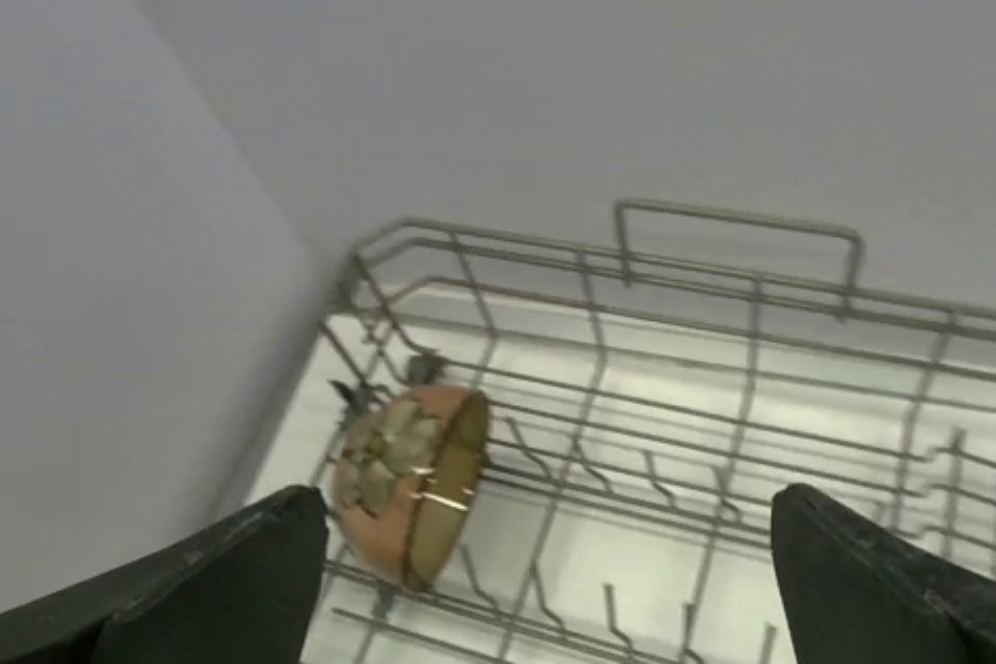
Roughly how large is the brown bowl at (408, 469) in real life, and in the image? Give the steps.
Real size ~ 11.2 cm
Opposite edges: (375, 570), (436, 384)
Size in the image = sqrt((436 - 375)**2 + (570 - 384)**2) = 196 px
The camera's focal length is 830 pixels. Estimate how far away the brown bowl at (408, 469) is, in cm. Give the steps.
Depth = focal length * real size / size in the image = 830 * 11.2 / 196 = 47.4 cm
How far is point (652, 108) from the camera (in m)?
0.45
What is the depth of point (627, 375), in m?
0.60
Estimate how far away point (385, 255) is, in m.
0.55
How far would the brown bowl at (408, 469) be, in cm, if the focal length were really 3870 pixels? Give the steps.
Depth = focal length * real size / size in the image = 3870 * 11.2 / 196 = 221.1 cm
